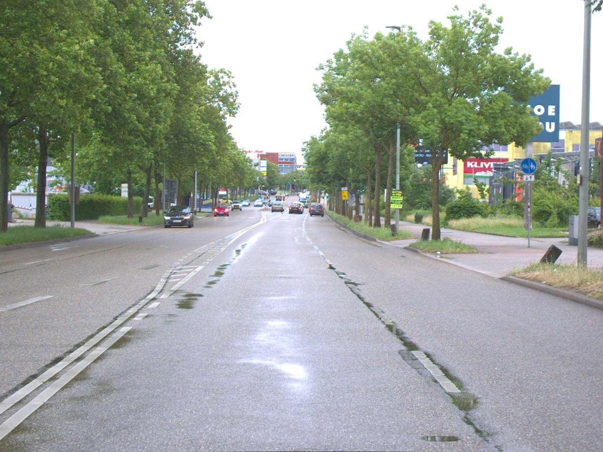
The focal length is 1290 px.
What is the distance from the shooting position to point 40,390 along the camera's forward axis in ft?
34.7

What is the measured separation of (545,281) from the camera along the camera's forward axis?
2433 centimetres

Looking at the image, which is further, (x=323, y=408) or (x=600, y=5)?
(x=600, y=5)

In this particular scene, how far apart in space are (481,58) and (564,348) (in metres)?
31.3

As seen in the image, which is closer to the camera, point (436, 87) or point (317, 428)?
point (317, 428)

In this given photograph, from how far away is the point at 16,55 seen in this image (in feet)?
135

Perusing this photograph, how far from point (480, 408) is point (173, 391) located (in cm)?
249

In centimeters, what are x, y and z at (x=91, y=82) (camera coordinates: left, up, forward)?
(712, 483, 4376)

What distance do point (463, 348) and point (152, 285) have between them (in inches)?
420

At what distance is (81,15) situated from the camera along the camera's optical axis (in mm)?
43181

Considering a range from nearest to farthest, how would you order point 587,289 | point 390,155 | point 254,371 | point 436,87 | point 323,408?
point 323,408 < point 254,371 < point 587,289 < point 436,87 < point 390,155

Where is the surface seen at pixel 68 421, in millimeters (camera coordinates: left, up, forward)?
(1618, -1350, 9003)

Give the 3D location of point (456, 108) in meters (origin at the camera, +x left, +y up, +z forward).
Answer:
(-5.21, 3.92, 43.22)

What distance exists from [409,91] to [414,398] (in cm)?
3453

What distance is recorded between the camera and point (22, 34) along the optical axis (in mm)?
42438

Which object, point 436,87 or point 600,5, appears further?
point 436,87

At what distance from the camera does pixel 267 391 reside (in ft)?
34.4

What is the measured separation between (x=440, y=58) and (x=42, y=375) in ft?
111

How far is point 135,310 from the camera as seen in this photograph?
18.4 metres

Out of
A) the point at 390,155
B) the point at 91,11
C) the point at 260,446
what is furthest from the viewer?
the point at 390,155

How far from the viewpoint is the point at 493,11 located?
1735 inches

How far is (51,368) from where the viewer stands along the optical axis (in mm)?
12136

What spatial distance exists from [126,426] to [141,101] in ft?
139
